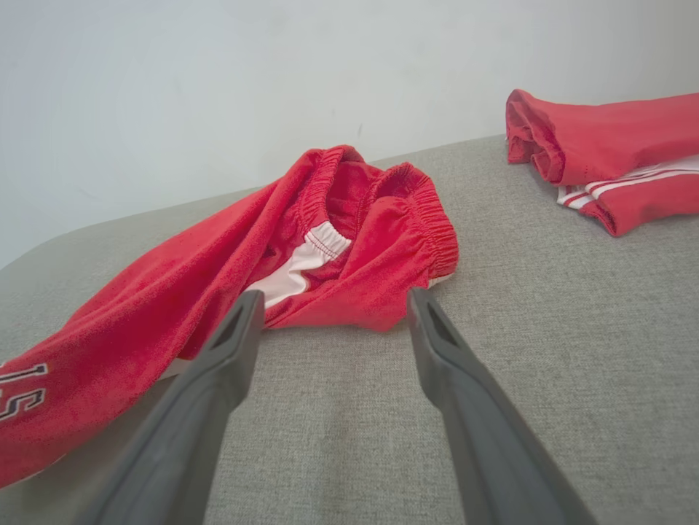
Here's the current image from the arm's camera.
Input: Tell me the distance between the camera and point (110, 73).
Options: 362 millimeters | 594 millimeters
Output: 594 millimeters
Input: Tell me the distance between the camera and point (38, 441).
Options: 41 millimeters | 80 millimeters | 21 millimeters | 155 millimeters
Output: 155 millimeters
Input: Tell me the distance between the camera and point (233, 337).
Options: 88 millimeters | 258 millimeters | 151 millimeters | 52 millimeters
Output: 88 millimeters
Input: Tell me the distance between the camera and point (12, 278).
Options: 436 millimeters | 216 millimeters
Output: 436 millimeters
Input: Tell me the distance between the camera and the elastic waistband at (434, 222).
Options: 198 millimeters | 25 millimeters | 50 millimeters | 99 millimeters
Output: 198 millimeters
Input: Tell me the distance between the camera and point (52, 367).
Options: 161 millimeters | 624 millimeters | 317 millimeters
Output: 161 millimeters
